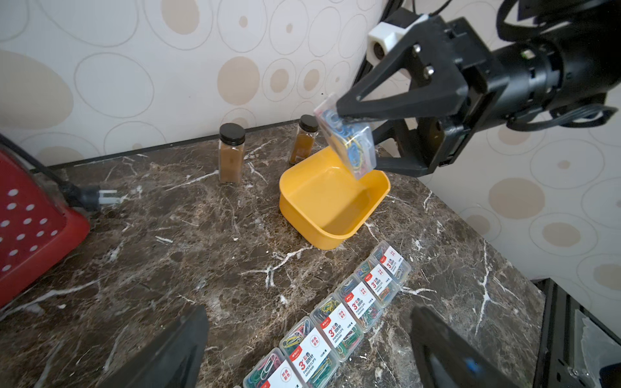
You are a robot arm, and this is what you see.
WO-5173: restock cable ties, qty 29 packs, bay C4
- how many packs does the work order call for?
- 29 packs
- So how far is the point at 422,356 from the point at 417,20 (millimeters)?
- 253 mm
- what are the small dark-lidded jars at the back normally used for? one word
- storage
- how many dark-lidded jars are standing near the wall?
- two
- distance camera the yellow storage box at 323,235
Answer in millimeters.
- 350 mm
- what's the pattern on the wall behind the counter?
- circles and ovals
